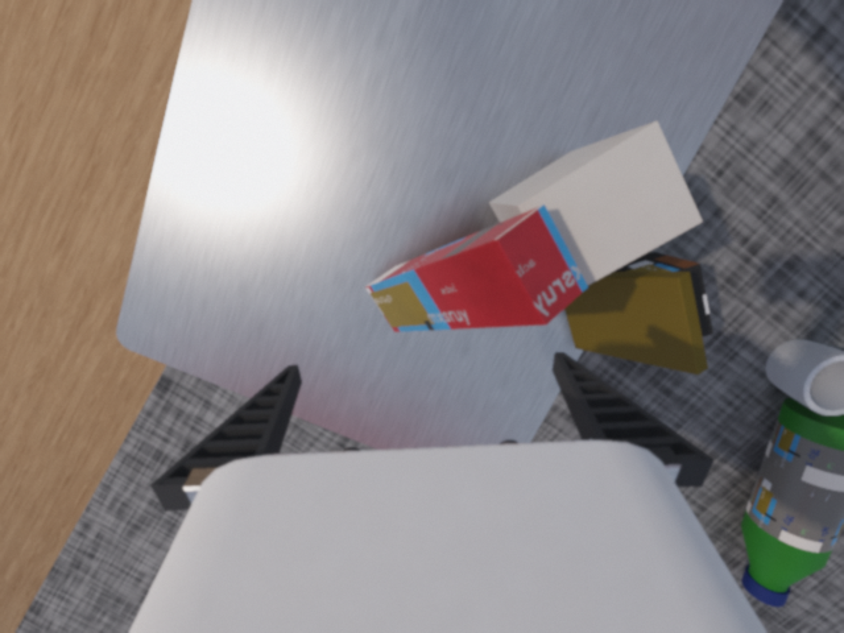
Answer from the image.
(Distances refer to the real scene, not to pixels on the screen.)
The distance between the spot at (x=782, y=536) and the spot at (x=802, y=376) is 12.6 cm.
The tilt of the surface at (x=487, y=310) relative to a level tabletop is 56°.
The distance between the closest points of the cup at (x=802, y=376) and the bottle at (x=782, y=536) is 0.4 cm.
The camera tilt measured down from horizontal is 74°.
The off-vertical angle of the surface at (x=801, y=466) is 35°.
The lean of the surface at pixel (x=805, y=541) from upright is 70°.
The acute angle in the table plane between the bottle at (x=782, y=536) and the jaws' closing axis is 82°.
